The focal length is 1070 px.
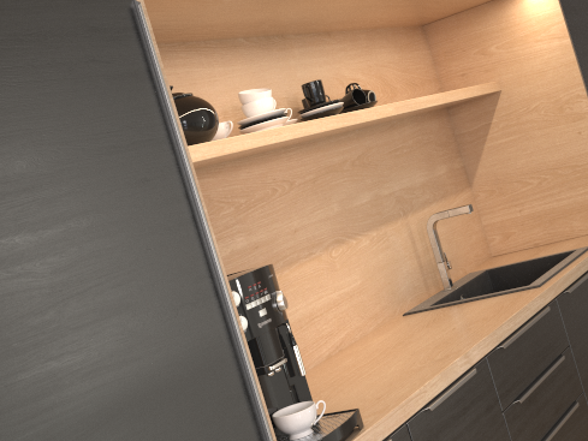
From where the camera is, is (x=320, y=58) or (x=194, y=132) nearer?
(x=194, y=132)

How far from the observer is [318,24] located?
3.50m

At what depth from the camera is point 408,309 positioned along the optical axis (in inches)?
149

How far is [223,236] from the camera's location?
119 inches

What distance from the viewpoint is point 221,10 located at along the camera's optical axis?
2726mm

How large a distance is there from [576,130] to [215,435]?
2750mm

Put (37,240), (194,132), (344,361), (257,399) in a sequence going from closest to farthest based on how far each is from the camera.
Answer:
(37,240) < (257,399) < (194,132) < (344,361)

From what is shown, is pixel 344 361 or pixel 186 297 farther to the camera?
pixel 344 361

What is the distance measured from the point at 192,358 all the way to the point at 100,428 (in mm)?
255

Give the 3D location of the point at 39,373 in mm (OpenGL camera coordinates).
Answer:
(-372, -223, -1593)

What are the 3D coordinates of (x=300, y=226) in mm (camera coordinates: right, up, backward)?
(20, -18, -3342)

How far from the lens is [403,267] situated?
384 cm

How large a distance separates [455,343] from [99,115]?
144 centimetres

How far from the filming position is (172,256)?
1894 millimetres

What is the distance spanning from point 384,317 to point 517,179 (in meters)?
1.09

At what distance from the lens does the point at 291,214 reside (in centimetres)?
332

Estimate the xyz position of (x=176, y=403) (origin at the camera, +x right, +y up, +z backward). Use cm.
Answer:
(-20, -31, -182)

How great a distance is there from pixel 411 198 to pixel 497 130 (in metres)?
0.62

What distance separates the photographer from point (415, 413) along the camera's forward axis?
249 cm

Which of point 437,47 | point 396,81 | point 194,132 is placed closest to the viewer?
point 194,132

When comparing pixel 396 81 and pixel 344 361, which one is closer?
pixel 344 361

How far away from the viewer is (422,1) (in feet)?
12.1

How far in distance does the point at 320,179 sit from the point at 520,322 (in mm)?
828
